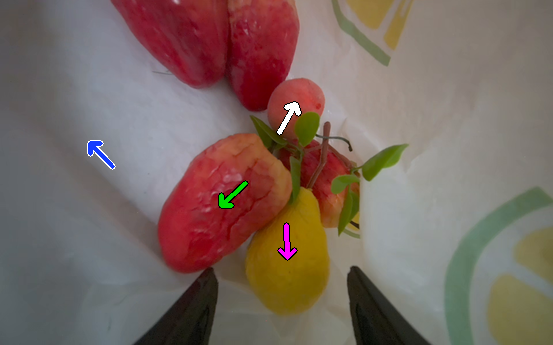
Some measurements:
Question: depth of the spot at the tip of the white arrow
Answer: 12.0 cm from the camera.

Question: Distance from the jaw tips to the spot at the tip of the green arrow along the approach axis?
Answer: 1.0 cm forward.

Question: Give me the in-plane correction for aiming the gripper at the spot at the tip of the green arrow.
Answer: Move the gripper 2.7 cm left and 3.3 cm up.

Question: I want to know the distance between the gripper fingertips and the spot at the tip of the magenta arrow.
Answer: About 1.1 cm.

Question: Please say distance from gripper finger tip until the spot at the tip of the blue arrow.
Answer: Close to 10.7 cm.

